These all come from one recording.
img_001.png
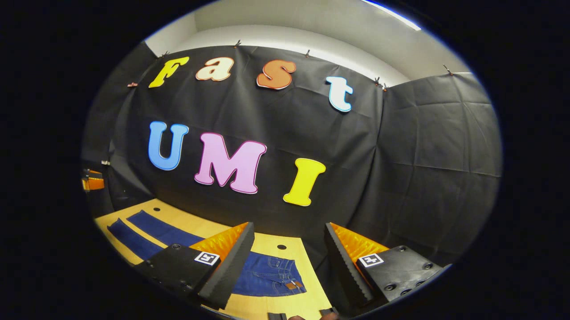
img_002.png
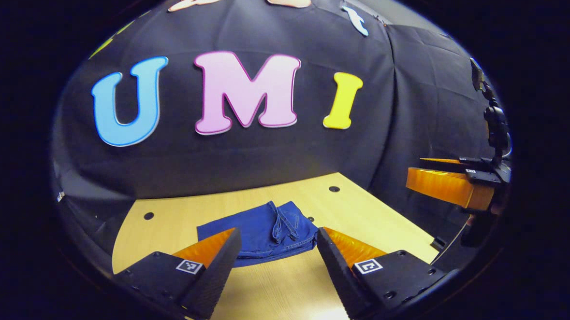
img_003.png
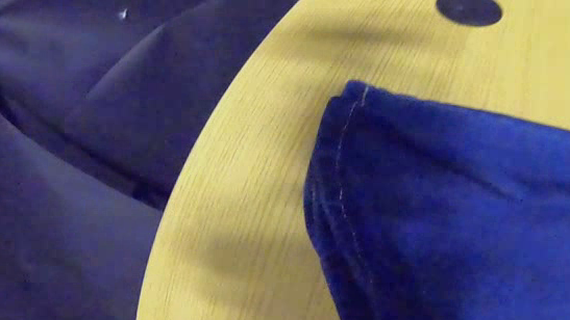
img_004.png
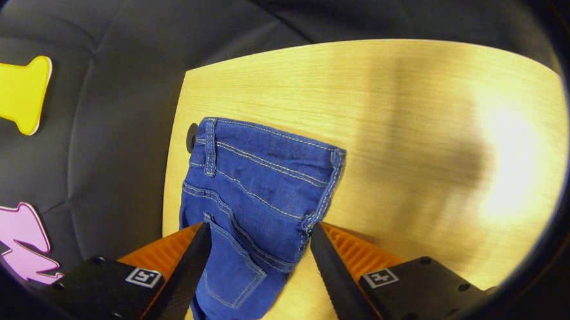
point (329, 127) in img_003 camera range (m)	0.208
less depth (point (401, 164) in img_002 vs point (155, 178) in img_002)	point (155, 178) in img_002
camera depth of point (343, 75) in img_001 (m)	0.567
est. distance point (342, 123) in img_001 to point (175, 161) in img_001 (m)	0.912
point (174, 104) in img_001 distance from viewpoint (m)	0.545
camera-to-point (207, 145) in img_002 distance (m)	0.473
